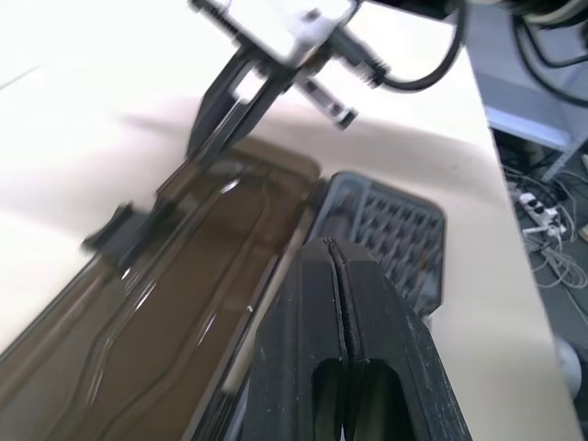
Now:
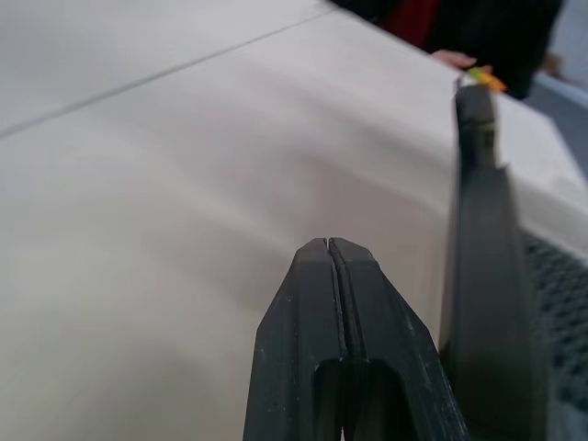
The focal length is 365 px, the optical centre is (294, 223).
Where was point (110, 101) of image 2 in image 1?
out of view
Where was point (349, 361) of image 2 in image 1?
on the gripper
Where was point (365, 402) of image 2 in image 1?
on the gripper
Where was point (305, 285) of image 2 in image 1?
on the gripper
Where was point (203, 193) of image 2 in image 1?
[29, 224]
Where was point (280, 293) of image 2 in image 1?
on the gripper
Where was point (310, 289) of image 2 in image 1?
on the gripper
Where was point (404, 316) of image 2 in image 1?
on the gripper
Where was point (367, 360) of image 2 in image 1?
on the gripper
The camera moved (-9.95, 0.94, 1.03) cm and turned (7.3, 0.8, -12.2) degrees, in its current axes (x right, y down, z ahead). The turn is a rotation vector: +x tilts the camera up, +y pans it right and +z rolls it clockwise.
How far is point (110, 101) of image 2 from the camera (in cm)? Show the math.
In image 1: out of view, so can't triangulate
Estimated depth ≈ 20.8 cm
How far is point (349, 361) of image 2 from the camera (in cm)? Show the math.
In image 1: it moves with the camera, so can't triangulate
Estimated depth ≈ 5.7 cm
